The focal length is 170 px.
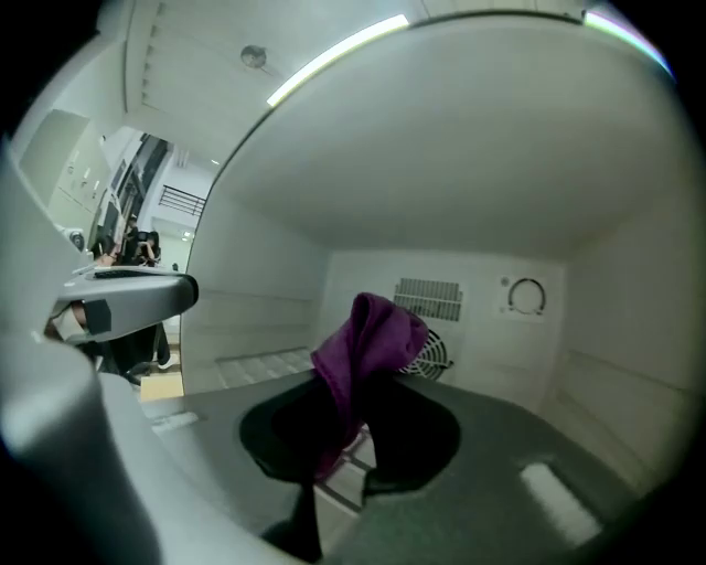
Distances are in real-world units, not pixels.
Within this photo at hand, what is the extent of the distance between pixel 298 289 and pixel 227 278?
0.336 feet

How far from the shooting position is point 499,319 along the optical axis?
140 millimetres

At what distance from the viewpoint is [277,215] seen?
0.183 m

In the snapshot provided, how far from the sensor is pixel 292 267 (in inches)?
9.09

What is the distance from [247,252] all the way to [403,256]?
7.57 inches

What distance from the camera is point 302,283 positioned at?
0.248 m

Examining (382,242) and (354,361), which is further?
(382,242)

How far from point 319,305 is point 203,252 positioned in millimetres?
186

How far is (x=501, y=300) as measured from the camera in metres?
0.141

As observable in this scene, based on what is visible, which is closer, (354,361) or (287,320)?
(354,361)

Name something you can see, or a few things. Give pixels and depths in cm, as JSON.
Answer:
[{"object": "cloth", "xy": [370, 342], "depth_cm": 9.4}]

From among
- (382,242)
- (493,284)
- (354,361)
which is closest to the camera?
(354,361)

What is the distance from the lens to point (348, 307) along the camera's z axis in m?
0.252

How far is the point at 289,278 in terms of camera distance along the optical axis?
0.229m

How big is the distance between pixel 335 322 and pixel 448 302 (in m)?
0.167

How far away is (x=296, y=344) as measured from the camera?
9.68 inches

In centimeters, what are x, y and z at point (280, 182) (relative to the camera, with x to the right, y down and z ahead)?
(-6.5, -8.7, 12.6)

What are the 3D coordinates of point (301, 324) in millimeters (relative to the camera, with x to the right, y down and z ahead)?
(-84, 68, 252)
